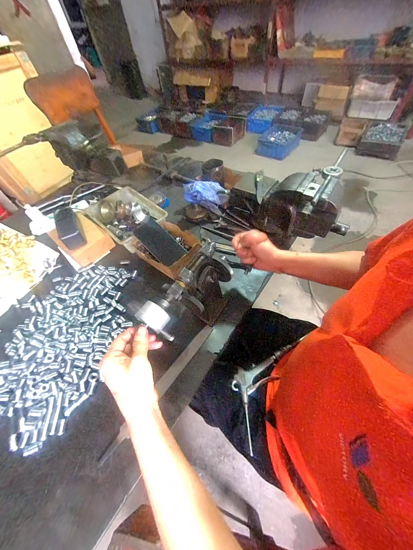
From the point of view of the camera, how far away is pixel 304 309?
1117 millimetres

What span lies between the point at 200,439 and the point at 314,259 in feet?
2.848

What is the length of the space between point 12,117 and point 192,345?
207.7 centimetres

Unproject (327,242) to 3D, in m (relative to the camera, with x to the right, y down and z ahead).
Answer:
(0.348, -0.092, 0.596)

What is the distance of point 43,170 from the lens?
1793mm

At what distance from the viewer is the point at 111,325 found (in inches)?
19.82

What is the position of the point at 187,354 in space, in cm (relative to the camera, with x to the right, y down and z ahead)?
(-4.1, 17.6, 46.1)

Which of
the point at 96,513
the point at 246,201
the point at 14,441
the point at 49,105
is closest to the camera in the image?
the point at 96,513

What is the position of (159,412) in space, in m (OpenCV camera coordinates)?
(-0.062, 0.182, 0.274)

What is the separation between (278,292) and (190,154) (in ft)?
6.899

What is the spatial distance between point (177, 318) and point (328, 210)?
1.546 feet

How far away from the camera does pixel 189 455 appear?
32.10 inches

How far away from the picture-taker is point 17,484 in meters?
0.355

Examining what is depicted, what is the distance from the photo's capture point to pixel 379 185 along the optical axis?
1757mm

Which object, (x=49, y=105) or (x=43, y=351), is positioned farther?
(x=49, y=105)

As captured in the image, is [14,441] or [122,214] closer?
[14,441]

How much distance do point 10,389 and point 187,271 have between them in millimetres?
459

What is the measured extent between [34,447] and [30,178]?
213.3 cm

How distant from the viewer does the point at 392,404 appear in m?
0.130

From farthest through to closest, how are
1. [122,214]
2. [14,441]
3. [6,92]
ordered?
[6,92] > [122,214] > [14,441]

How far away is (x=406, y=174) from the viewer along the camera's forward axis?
5.788 ft

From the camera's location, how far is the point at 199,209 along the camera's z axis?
2.305ft

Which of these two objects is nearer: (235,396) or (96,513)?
(96,513)
